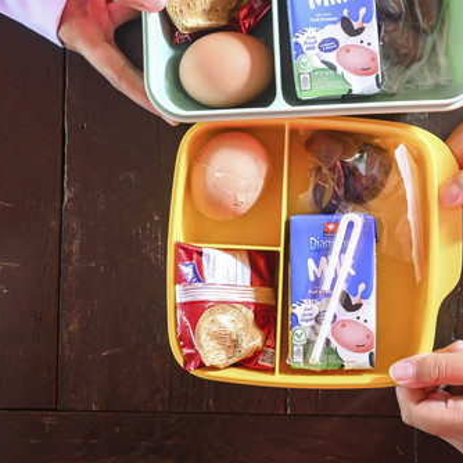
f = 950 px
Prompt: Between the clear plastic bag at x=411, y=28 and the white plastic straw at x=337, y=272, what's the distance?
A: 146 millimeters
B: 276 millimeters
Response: A

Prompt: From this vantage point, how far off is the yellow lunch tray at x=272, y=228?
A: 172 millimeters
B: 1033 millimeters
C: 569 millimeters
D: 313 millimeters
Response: C

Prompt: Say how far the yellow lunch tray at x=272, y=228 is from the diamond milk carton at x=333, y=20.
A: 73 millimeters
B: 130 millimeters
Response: B

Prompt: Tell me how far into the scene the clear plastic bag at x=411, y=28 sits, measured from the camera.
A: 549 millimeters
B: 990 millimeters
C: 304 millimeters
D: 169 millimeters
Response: A

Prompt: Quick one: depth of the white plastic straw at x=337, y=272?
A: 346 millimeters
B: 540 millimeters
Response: B

